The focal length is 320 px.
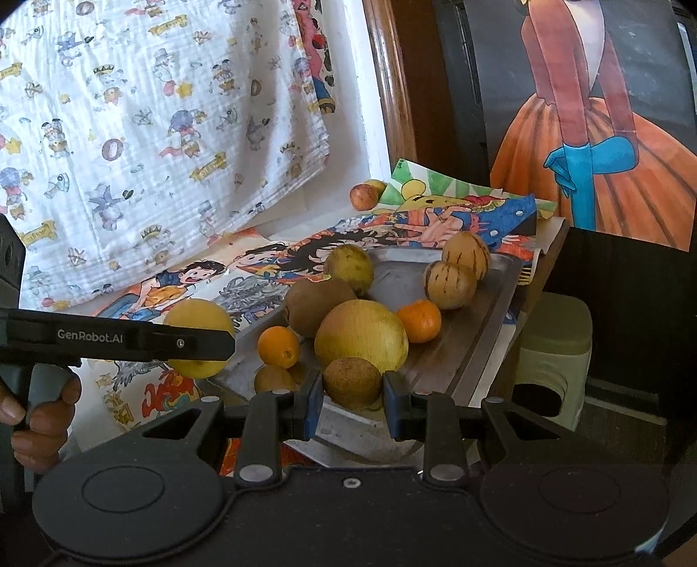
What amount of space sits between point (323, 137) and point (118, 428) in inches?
24.98

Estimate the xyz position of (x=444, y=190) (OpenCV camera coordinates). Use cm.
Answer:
(20.7, -24.5, 67.9)

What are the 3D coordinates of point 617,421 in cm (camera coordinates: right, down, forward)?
(82.4, 37.6, 70.7)

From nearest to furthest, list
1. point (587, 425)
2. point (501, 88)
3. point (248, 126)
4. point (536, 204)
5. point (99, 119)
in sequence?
point (99, 119) → point (248, 126) → point (536, 204) → point (501, 88) → point (587, 425)

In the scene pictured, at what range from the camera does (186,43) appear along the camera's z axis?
0.363m

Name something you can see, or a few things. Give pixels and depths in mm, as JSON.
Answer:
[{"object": "green-yellow pear", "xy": [350, 266], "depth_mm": 313}, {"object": "large yellow-orange fruit", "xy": [361, 335], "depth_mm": 199}, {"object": "pale green stool", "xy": [553, 353], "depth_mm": 602}, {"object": "brown kiwi-like fruit", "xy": [316, 305], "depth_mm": 257}, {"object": "small brown round fruit", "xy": [352, 383], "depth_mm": 121}, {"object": "printed cloth", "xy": [153, 109], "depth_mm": 371}]

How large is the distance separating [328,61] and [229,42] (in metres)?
0.283

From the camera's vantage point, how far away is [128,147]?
362 millimetres

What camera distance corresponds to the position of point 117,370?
24.6cm

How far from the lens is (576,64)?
475 millimetres

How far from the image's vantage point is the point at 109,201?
0.366 metres

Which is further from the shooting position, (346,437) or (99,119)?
(99,119)

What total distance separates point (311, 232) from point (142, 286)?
324mm

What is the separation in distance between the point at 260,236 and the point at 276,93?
29.0 centimetres

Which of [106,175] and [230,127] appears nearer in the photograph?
[106,175]

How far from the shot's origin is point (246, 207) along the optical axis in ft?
1.822

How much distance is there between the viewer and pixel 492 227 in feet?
1.341

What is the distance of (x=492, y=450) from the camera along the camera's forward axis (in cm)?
6.7
